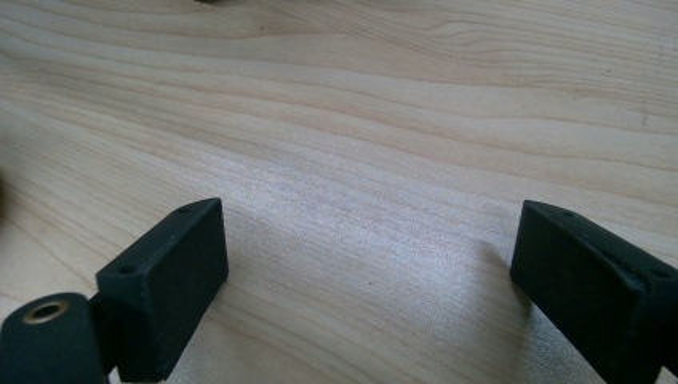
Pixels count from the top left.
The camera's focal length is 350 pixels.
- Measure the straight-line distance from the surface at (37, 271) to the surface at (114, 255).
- roughly 0.016m
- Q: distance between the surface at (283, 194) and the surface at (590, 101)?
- roughly 0.091m
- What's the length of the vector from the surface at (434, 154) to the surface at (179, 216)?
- roughly 0.061m
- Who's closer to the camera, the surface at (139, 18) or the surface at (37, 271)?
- the surface at (37, 271)
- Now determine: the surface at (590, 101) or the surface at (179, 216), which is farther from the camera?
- the surface at (590, 101)
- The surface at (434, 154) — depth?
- roughly 0.089m
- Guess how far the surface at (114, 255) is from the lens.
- roughly 0.074m
